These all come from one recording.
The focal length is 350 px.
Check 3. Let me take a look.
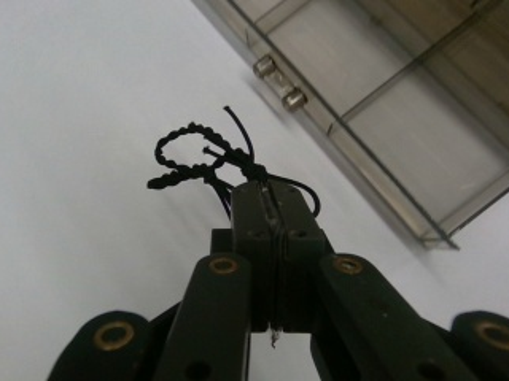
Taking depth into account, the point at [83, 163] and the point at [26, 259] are 0.07 metres apart.
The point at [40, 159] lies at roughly 0.20 metres from the camera.
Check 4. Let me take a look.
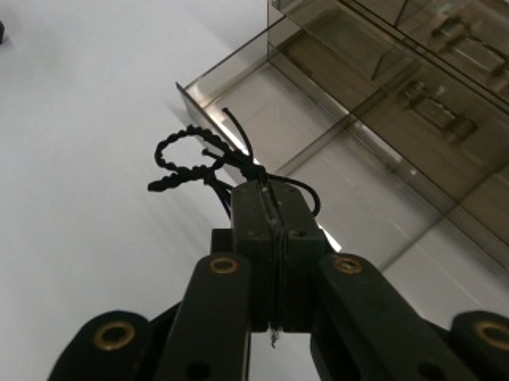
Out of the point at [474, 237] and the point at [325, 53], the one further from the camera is the point at [325, 53].
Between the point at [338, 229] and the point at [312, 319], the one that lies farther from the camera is the point at [338, 229].
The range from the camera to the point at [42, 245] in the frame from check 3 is 0.19 metres.
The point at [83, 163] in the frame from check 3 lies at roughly 0.20 metres from the camera.
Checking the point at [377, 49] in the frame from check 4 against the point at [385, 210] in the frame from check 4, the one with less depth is the point at [377, 49] in the frame from check 4.
